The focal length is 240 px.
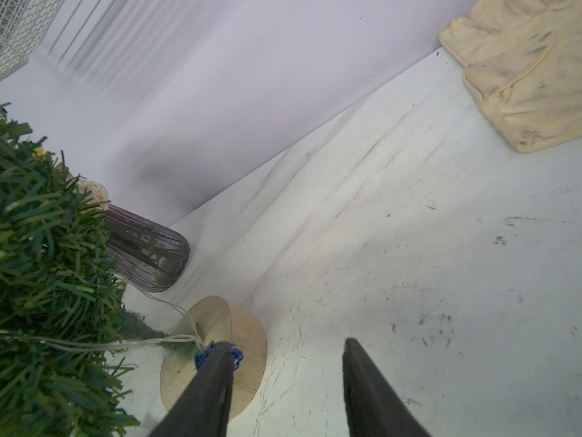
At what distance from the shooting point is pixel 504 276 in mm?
168

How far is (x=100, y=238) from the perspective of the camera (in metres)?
0.164

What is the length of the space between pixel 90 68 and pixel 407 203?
1.588 ft

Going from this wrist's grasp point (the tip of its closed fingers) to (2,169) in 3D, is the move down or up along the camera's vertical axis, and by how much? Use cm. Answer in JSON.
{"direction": "up", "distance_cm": 7.0}

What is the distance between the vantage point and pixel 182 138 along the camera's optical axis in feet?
1.478

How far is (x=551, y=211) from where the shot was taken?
172 mm

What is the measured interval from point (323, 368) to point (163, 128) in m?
0.438

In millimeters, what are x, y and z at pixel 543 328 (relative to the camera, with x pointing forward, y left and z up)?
(146, -145, -59)

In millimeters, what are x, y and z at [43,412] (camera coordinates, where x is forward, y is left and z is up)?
(122, 126, -92)

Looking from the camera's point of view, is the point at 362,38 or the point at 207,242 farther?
the point at 207,242

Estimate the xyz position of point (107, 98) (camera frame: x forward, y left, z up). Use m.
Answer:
(0.396, 0.307, 0.187)

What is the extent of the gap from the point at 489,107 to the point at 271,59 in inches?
11.18

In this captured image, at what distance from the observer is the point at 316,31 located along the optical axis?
0.344 m

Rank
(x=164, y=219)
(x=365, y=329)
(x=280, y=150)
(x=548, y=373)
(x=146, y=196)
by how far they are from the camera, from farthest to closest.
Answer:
(x=164, y=219), (x=146, y=196), (x=280, y=150), (x=365, y=329), (x=548, y=373)

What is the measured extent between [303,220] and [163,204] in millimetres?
403

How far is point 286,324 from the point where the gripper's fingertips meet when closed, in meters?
0.157

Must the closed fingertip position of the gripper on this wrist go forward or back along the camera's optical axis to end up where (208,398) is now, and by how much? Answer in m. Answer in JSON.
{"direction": "back", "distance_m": 0.026}

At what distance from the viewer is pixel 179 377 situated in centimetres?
21.9

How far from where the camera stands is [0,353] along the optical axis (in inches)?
4.57

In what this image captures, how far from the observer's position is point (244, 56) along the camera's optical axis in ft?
1.186

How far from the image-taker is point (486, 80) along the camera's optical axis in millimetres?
247

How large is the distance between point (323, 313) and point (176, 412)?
179 millimetres

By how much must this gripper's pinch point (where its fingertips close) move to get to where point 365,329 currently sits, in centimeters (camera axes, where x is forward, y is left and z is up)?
(10.5, -6.2, -3.4)

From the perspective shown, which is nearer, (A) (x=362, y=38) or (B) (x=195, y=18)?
(B) (x=195, y=18)

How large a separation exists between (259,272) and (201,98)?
290 millimetres

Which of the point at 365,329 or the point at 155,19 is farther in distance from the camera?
the point at 155,19

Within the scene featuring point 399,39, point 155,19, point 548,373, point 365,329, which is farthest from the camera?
point 399,39
